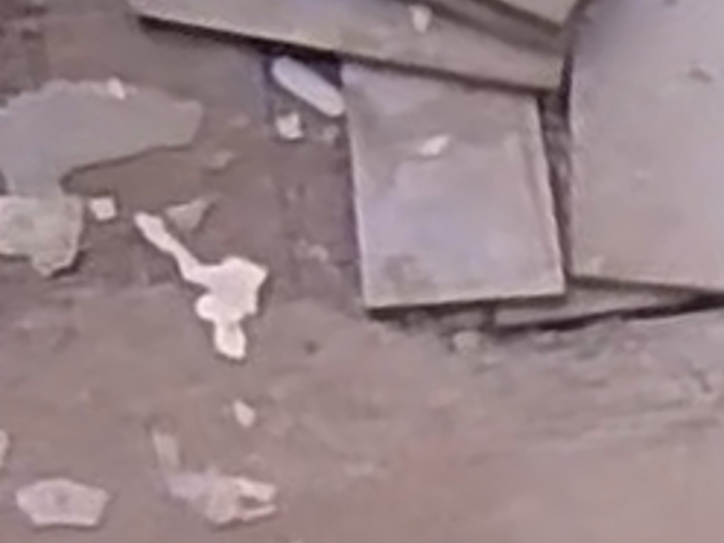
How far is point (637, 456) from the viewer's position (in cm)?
96.0

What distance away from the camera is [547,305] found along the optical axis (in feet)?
3.232

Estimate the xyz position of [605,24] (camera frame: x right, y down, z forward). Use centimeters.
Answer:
(11.3, -11.5, 105.6)

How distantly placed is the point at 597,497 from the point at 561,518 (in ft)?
0.058

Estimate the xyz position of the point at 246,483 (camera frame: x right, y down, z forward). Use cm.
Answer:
(-4.7, 8.7, 93.0)

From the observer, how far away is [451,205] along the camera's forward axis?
100.6 centimetres

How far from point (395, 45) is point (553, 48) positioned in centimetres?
7.2

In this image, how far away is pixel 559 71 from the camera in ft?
3.399

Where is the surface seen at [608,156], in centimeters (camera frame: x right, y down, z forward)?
(11.1, -5.2, 102.9)

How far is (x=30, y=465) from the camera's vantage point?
3.036 feet

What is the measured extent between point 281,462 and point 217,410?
36 mm

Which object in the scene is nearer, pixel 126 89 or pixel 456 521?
pixel 456 521

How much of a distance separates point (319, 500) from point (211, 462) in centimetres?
4.7

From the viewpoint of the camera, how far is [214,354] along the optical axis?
97.2 cm

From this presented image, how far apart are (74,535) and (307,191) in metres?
0.202

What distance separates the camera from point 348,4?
3.448ft

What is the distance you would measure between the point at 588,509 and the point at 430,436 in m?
0.072

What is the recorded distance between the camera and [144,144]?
1.029m

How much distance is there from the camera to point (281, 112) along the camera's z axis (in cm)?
104.2
